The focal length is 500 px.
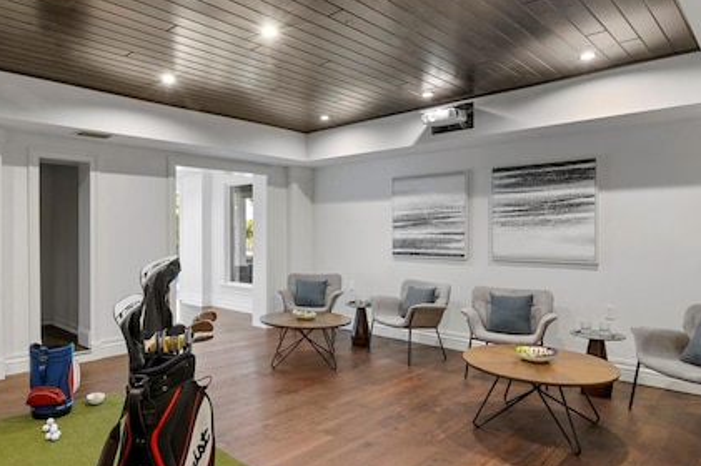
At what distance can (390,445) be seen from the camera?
323cm

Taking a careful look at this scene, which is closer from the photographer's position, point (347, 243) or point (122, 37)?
point (122, 37)

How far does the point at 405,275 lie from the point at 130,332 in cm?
506

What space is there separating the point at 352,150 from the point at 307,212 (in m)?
1.48

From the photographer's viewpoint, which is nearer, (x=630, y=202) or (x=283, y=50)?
(x=283, y=50)

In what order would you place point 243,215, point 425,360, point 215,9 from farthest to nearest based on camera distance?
point 243,215
point 425,360
point 215,9

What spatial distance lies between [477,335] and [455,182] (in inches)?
74.9

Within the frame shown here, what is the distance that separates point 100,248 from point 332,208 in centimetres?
324

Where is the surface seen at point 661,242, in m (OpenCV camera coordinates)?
(2.73, 0.08, 4.73)

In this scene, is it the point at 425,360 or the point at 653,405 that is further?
the point at 425,360

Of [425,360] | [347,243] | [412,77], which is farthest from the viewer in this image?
[347,243]

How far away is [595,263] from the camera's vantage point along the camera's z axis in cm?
503

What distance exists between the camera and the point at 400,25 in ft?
10.8

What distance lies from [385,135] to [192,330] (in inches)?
170

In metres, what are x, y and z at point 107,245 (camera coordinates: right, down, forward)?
(-2.67, 0.13, 5.22)

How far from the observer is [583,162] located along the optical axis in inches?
200

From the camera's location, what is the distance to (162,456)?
150 cm

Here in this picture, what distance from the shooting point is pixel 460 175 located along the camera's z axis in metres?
5.90

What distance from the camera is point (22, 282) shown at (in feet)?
14.7

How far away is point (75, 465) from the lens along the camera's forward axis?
272 centimetres

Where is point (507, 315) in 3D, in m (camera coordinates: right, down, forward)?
(1.46, 0.78, 4.91)

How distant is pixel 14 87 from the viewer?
13.0 feet

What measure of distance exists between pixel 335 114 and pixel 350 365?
279cm
